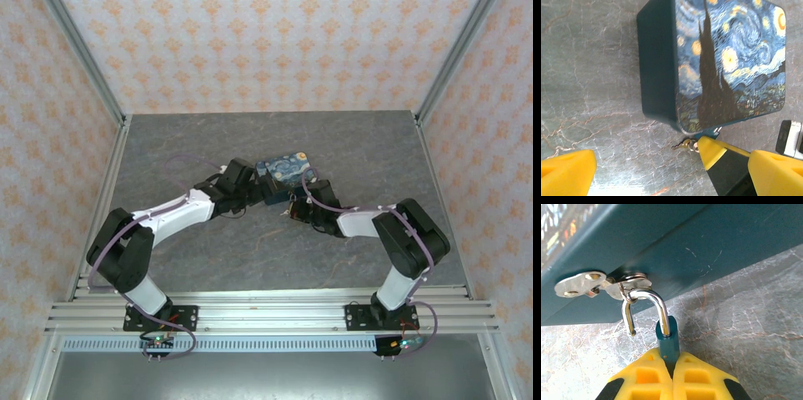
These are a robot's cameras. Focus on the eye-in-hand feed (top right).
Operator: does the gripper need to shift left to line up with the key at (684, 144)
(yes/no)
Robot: No
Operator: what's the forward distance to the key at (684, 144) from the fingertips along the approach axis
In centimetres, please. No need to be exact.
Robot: 10 cm
